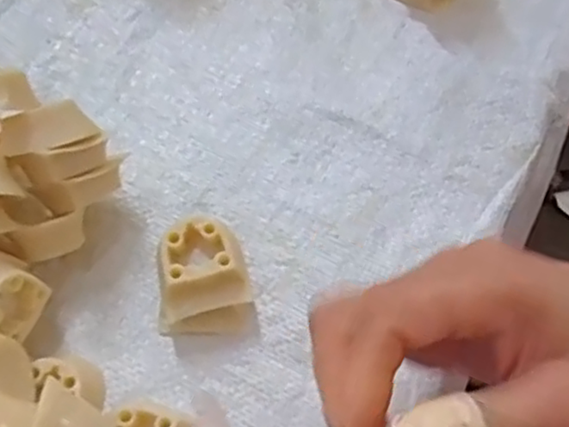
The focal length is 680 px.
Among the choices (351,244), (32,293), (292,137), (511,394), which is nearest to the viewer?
(511,394)

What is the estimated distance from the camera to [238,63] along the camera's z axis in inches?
15.47

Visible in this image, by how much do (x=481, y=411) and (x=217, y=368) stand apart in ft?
0.497

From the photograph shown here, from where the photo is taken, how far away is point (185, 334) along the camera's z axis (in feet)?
1.029

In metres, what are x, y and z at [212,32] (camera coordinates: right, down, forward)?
(-0.043, -0.108, 0.407)

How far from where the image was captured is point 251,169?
0.358 metres

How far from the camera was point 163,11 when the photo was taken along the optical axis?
418 millimetres

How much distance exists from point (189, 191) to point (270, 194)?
42 millimetres

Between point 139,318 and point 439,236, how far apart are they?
0.494 feet

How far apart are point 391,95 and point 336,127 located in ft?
0.122

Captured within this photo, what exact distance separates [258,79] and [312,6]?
0.213 ft

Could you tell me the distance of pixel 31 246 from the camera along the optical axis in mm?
306

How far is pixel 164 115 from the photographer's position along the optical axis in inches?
14.84

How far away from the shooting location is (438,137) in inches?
14.31

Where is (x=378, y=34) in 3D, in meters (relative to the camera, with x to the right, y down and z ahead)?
(0.056, -0.106, 0.403)

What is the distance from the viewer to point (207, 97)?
0.382 metres

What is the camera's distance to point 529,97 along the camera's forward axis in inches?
14.80

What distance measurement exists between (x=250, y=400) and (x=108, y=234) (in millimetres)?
110

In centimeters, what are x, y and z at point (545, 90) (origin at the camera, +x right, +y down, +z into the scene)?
(14.6, -6.9, 37.9)

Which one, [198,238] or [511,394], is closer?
[511,394]

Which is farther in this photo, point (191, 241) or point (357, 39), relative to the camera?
point (357, 39)

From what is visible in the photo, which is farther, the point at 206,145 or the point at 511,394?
the point at 206,145

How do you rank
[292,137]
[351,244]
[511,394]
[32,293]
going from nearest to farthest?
[511,394] < [32,293] < [351,244] < [292,137]
